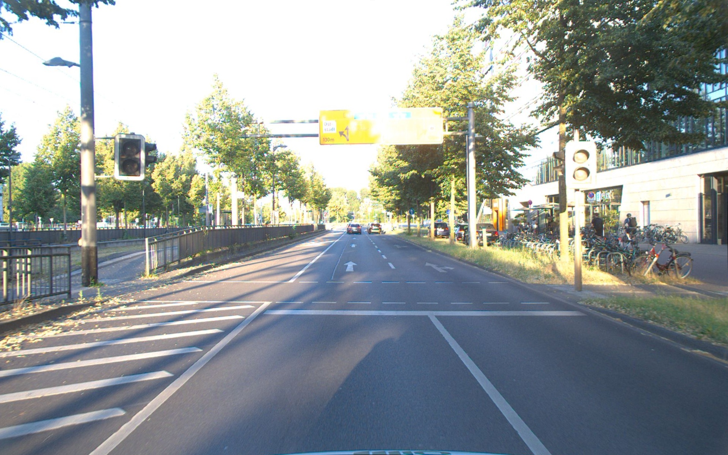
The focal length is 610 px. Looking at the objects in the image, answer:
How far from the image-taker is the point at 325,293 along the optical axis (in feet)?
42.7

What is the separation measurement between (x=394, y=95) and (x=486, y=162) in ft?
22.1

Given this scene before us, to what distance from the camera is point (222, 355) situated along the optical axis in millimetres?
7062

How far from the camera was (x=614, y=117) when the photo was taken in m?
16.9

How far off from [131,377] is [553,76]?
44.2 feet

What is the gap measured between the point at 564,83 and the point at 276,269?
1013 centimetres

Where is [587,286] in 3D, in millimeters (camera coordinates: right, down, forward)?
(5077, 1400, 14311)

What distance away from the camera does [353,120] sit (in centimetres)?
3155

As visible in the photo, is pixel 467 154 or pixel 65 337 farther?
pixel 467 154

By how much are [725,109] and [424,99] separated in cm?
2827

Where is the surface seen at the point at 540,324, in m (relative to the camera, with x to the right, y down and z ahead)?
(2.58, 1.46, 9.29)

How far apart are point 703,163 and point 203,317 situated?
103ft

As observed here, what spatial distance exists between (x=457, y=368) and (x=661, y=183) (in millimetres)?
35632

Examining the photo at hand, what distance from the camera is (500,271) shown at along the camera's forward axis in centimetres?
1840

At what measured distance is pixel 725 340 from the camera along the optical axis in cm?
739

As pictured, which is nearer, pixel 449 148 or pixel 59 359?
pixel 59 359

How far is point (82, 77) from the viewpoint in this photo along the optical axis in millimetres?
13796

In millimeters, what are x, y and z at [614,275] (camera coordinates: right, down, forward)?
(6536, 1310, 16338)

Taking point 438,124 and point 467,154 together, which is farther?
point 467,154

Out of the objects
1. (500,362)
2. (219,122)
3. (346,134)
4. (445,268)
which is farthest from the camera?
(346,134)

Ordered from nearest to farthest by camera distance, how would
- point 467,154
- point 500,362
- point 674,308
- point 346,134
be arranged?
1. point 500,362
2. point 674,308
3. point 346,134
4. point 467,154

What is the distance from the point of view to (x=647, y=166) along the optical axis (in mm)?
39515

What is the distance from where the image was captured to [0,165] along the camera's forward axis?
45.7 meters
